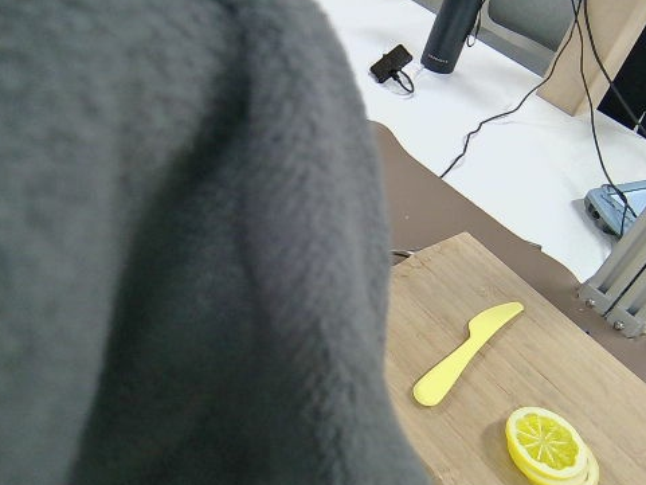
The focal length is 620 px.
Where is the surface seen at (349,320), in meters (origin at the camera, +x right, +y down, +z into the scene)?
(0.004, 0.011, 0.089)

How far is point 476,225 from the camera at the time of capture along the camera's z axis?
702mm

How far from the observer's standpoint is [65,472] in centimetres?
7.2

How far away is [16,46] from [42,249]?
2.1 cm

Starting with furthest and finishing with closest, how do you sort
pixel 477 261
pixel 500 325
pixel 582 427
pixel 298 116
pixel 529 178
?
pixel 529 178 > pixel 477 261 > pixel 500 325 > pixel 582 427 > pixel 298 116

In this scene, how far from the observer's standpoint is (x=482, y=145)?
3.568 feet

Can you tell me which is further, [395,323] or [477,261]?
[477,261]

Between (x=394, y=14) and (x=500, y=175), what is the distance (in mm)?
644

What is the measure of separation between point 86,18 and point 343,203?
0.133 ft

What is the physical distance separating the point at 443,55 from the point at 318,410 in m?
1.260

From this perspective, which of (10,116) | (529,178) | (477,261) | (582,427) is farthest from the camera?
(529,178)

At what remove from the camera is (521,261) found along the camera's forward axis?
665mm

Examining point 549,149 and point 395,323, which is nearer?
point 395,323

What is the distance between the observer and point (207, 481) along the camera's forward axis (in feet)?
0.336

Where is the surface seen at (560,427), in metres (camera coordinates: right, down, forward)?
(0.176, 0.138, 0.466)

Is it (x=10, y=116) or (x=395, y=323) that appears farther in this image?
(x=395, y=323)

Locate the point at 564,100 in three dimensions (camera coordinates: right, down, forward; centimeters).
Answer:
(47.8, -28.2, 126.5)

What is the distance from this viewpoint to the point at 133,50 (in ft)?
0.227

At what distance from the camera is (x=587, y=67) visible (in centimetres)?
122.2

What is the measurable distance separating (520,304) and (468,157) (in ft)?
1.620

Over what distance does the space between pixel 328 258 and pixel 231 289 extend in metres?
0.015

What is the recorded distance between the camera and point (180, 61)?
0.244 ft

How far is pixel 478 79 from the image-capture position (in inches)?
51.30
